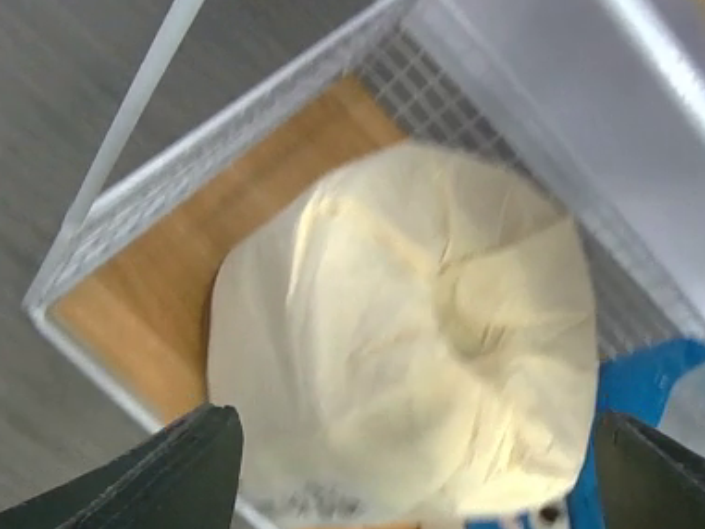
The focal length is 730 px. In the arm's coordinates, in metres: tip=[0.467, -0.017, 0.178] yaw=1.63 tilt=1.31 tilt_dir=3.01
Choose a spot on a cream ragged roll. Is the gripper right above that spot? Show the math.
Cream ragged roll: at (404, 361)
Going straight down, the gripper lands at: (167, 520)
Offset right in the picture ≈ 0.016 m
Offset up in the picture ≈ 0.027 m
Picture right, in the arm's axes = (cos(yaw), sin(yaw)) = (cos(1.63), sin(1.63)) = (-0.059, 0.998)
Picture up, in the arm's axes = (-sin(yaw), cos(yaw)) = (-0.998, -0.059)
Move = offset right * picture right + offset up * picture up = 0.016 * (-0.059, 0.998) + 0.027 * (-0.998, -0.059) = (-0.028, 0.014) m
New position = tip + move = (0.467, -0.017) + (-0.028, 0.014) = (0.439, -0.003) m
Distance to move = sqrt((-0.028)^2 + 0.014^2) = 0.031 m
Lined up (within 0.02 m)? 0.031 >= 0.02, so no
